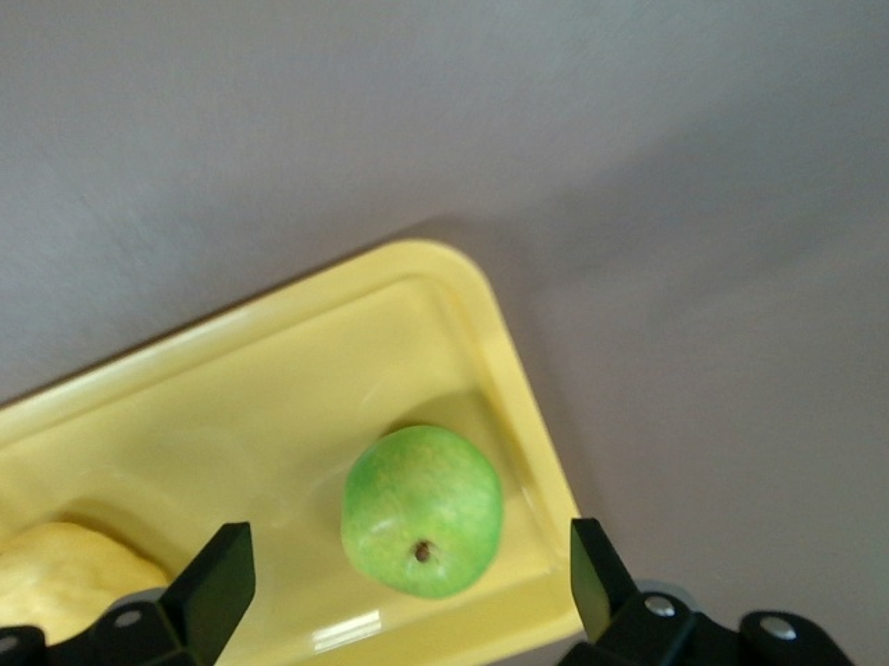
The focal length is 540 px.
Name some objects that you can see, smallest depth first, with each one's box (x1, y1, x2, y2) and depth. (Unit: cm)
green apple: [342, 425, 504, 598]; 24.5 cm
yellow fruit: [0, 522, 169, 644]; 28.2 cm
yellow tray: [0, 241, 581, 666]; 29.4 cm

